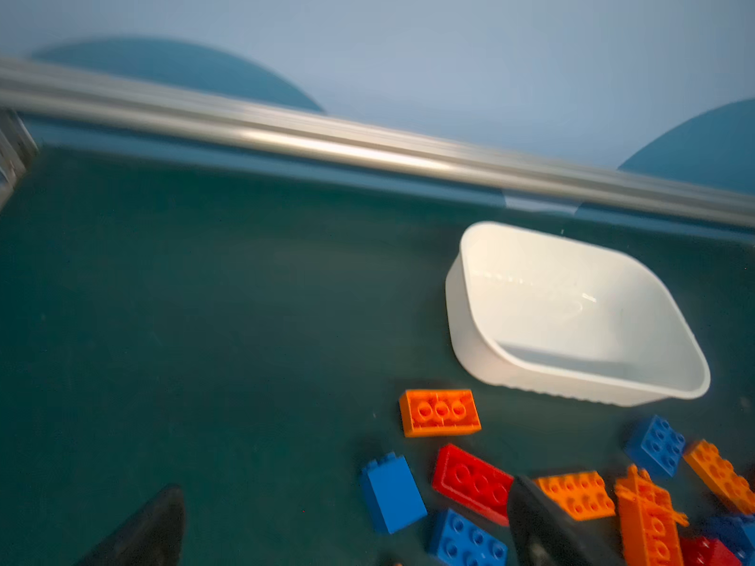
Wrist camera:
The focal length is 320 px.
Q1. Longest visible extent of the orange brick at (437, 413)?
A1. Maybe 0.069 meters.

Q2. How much is the distance from the orange brick at (437, 413) to the small blue brick at (655, 448)?
A2. Straight line: 0.213 meters.

